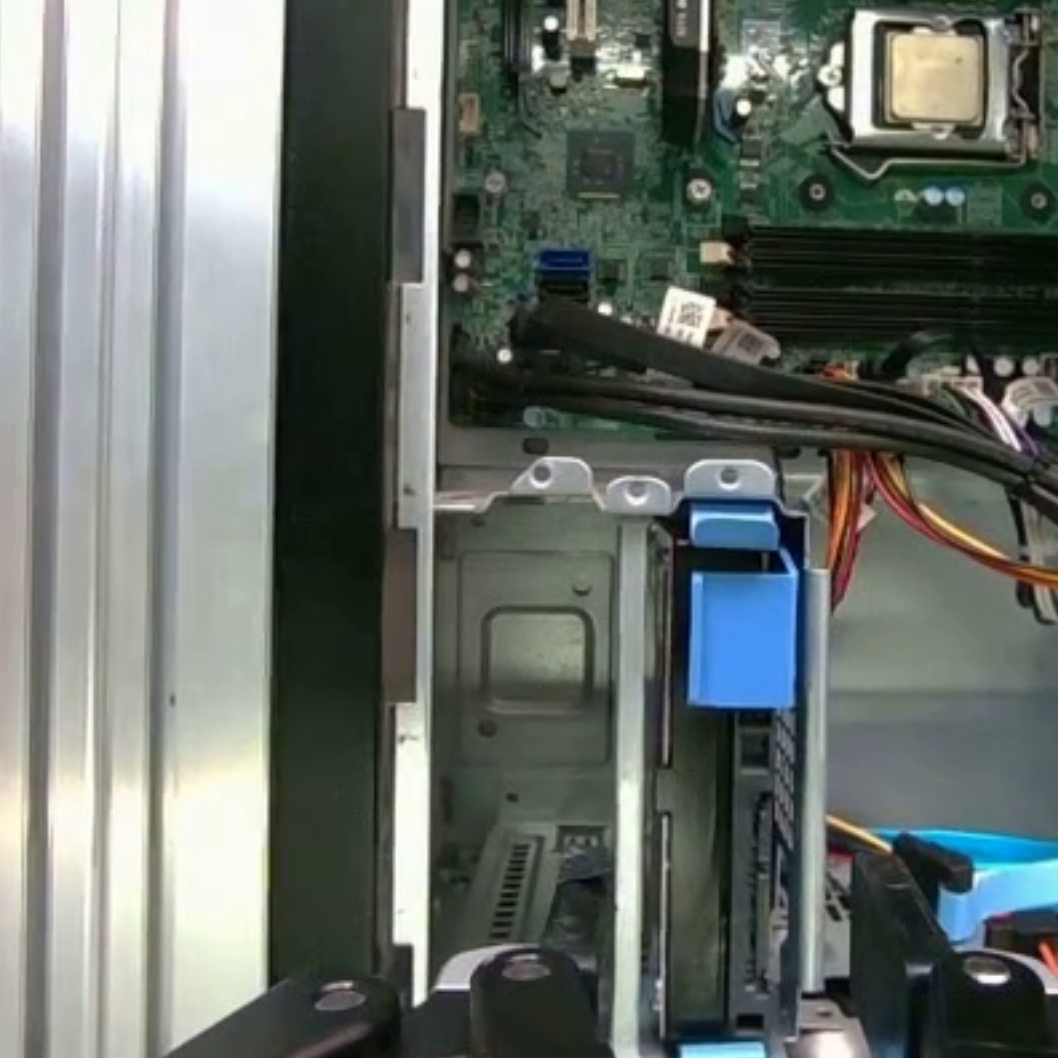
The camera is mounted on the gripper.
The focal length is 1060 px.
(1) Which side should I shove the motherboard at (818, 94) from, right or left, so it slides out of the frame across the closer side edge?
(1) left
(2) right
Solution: 1
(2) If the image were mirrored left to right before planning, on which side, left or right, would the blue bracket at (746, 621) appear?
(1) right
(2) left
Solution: 2
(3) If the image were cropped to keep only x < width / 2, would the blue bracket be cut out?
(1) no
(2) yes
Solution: 2
